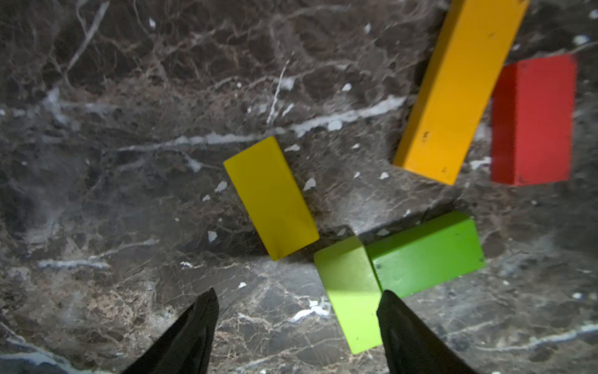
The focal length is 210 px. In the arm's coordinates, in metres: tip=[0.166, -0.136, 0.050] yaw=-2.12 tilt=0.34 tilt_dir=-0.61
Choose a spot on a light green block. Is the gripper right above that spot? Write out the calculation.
Light green block: at (350, 291)
Spot straight below the gripper: (292, 256)
Offset right in the image ≈ 0.033 m
Offset up in the image ≈ -0.014 m
Image right, in the arm's axes = (cos(yaw), sin(yaw)) = (cos(-2.12), sin(-2.12)) = (-0.522, -0.853)
Image up, in the arm's axes = (-sin(yaw), cos(yaw)) = (0.853, -0.522)
Move = offset right × image right + offset up × image up = 0.033 × (-0.522, -0.853) + (-0.014) × (0.853, -0.522) = (-0.029, -0.021) m
New position = tip + move = (0.166, -0.136) + (-0.029, -0.021) = (0.137, -0.157) m
Length of the move = √((-0.029)² + (-0.021)²) = 0.036 m
Lined up (within 0.02 m)? 0.036 ≥ 0.02, so no
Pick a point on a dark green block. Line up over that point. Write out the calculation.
Dark green block: at (427, 256)
Spot straight below the gripper: (292, 256)
Offset right in the image ≈ 0.075 m
Offset up in the image ≈ 0.007 m
Image right, in the arm's axes = (cos(yaw), sin(yaw)) = (cos(-2.12), sin(-2.12)) = (-0.522, -0.853)
Image up, in the arm's axes = (-sin(yaw), cos(yaw)) = (0.853, -0.522)
Move = offset right × image right + offset up × image up = 0.075 × (-0.522, -0.853) + 0.007 × (0.853, -0.522) = (-0.033, -0.068) m
New position = tip + move = (0.166, -0.136) + (-0.033, -0.068) = (0.133, -0.204) m
Length of the move = √((-0.033)² + (-0.068)²) = 0.076 m
Lined up already (within 0.02 m)? 0.076 ≥ 0.02, so no
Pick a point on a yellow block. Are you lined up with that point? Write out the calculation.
Yellow block: at (271, 197)
Spot straight below the gripper: (292, 256)
Offset right in the image ≈ -0.012 m
Offset up in the image ≈ 0.039 m
Image right, in the arm's axes = (cos(yaw), sin(yaw)) = (cos(-2.12), sin(-2.12)) = (-0.522, -0.853)
Image up, in the arm's axes = (-sin(yaw), cos(yaw)) = (0.853, -0.522)
Move = offset right × image right + offset up × image up = -0.012 × (-0.522, -0.853) + 0.039 × (0.853, -0.522) = (0.040, -0.010) m
New position = tip + move = (0.166, -0.136) + (0.040, -0.010) = (0.206, -0.146) m
Length of the move = √(0.040² + (-0.010)²) = 0.041 m
Lined up (within 0.02 m)? 0.041 ≥ 0.02, so no
